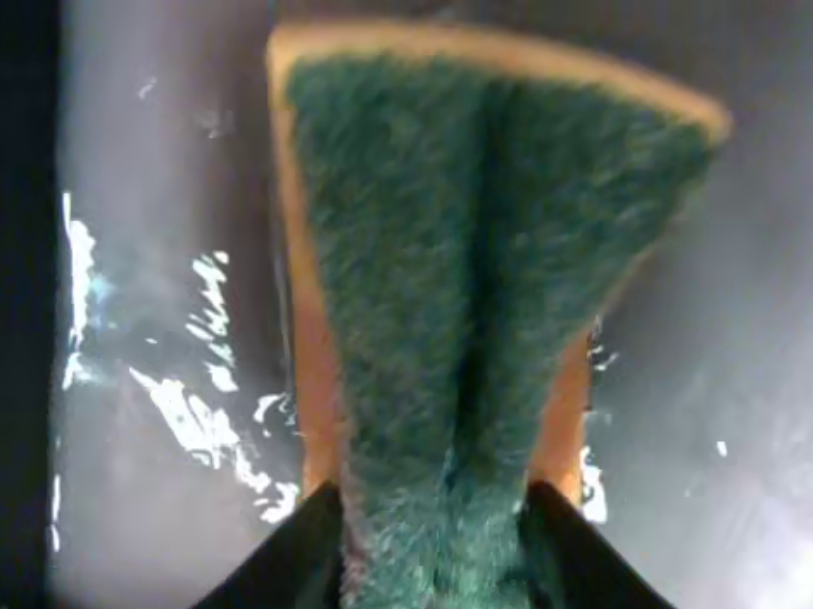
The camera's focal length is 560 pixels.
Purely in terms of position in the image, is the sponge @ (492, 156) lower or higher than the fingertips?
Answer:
Higher.
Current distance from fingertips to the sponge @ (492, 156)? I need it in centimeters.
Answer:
Approximately 5.9 centimeters.
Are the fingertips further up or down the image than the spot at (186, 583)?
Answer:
Up.
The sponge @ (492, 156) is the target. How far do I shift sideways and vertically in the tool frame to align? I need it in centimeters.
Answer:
Right: 0.9 centimeters; up: 5.6 centimeters.
